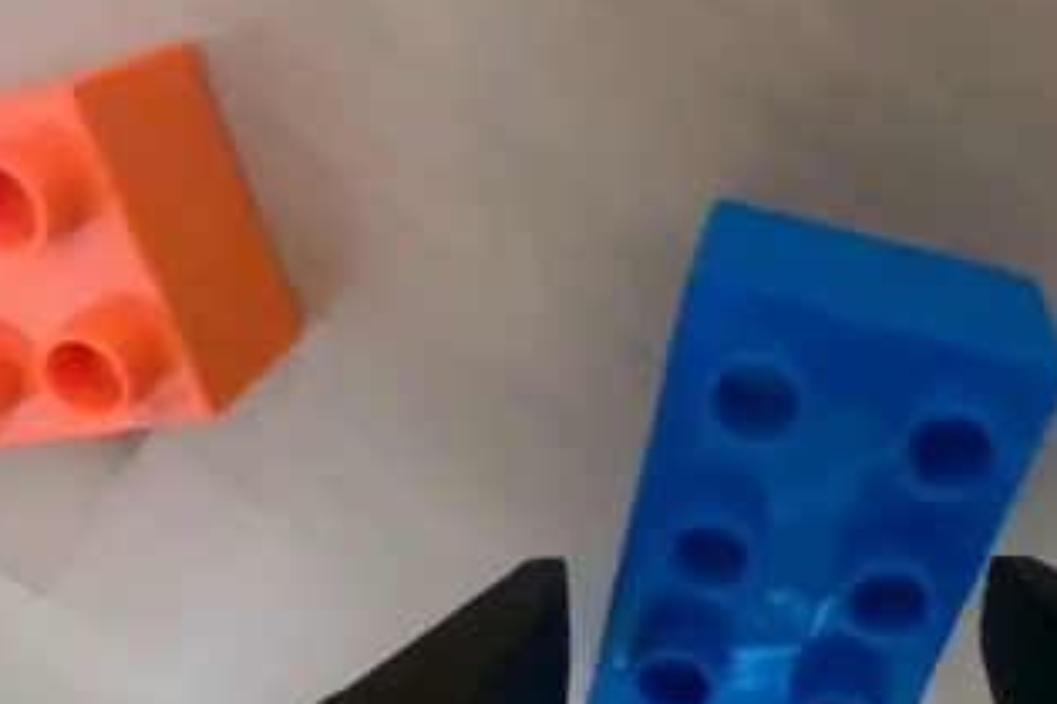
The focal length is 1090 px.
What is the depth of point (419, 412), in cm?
12.2
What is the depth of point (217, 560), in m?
0.139
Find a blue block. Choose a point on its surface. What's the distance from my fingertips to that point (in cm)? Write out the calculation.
Where the fingertips would meet: pixel (778, 602), depth ≈ 10.9 cm
Blue block: pixel (863, 362), depth ≈ 8.1 cm
Forward = object depth − fingertip depth = 8.1 − 10.9 = -2.8 cm
Right of the fingertips ≈ 0.4 cm
Down from the fingertips ≈ -2.3 cm
Distance = √(forward² + right² + down²) = √((-2.8)² + 0.4² + (-2.3)²) = 3.6 cm
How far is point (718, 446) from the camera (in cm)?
8.6
